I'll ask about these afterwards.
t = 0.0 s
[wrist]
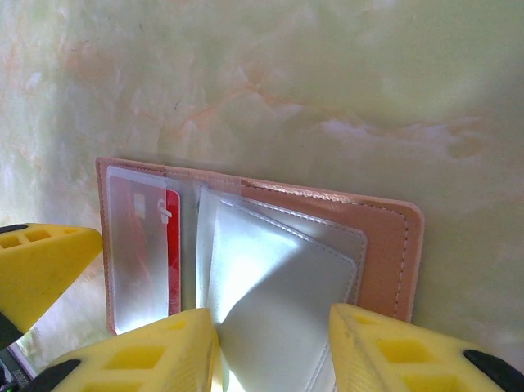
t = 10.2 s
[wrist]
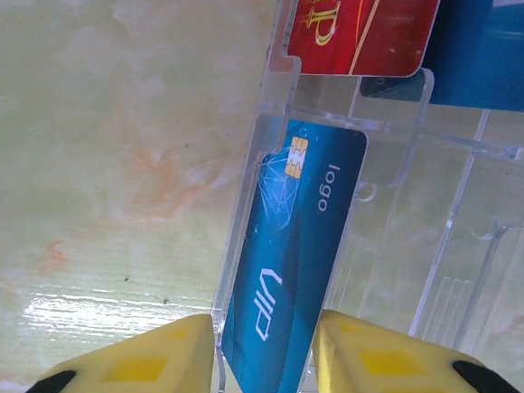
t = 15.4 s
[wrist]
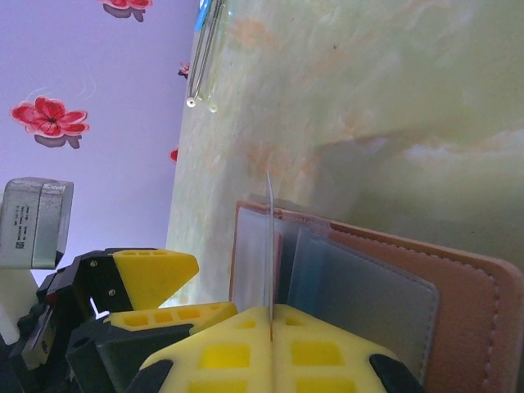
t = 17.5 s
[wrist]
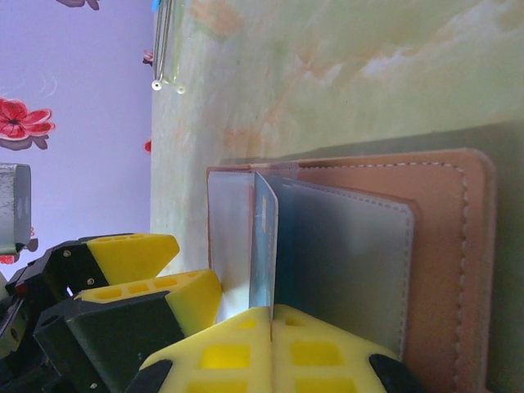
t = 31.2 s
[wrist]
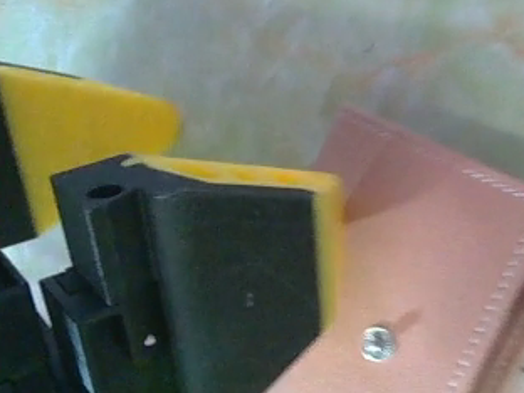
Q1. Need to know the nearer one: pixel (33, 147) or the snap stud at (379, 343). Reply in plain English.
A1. The snap stud at (379, 343), it seems.

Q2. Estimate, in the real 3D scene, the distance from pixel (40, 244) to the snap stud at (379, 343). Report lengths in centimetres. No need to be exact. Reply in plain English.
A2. That's roughly 19 cm.

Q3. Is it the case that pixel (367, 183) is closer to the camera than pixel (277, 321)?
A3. No.

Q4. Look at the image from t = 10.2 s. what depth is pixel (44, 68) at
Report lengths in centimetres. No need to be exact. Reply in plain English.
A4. Depth: 11 cm.

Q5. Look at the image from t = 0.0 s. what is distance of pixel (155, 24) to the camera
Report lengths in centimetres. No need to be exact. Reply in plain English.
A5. Looks like 14 cm.

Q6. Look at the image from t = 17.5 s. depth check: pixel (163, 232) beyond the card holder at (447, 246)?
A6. Yes.

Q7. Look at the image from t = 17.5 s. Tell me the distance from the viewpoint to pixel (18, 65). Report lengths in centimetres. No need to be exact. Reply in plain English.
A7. Roughly 54 cm.

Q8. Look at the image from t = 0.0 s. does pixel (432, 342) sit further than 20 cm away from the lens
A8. No.

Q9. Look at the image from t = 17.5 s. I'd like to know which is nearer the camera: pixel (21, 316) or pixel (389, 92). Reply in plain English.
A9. Pixel (389, 92) is closest.

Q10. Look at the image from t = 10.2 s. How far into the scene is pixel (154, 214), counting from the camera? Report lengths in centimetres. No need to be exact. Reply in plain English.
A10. 13 cm from the camera.

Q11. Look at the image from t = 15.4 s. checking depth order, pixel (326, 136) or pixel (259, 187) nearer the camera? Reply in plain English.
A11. The nearer one is pixel (326, 136).

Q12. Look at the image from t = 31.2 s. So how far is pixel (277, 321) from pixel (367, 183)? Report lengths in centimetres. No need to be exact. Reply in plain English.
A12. 5 cm or so.

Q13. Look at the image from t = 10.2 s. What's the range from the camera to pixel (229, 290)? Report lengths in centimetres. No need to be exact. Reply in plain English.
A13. Estimated at 13 cm.

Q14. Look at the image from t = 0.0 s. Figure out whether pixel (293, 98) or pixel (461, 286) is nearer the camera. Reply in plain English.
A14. Pretty sure it's pixel (461, 286).

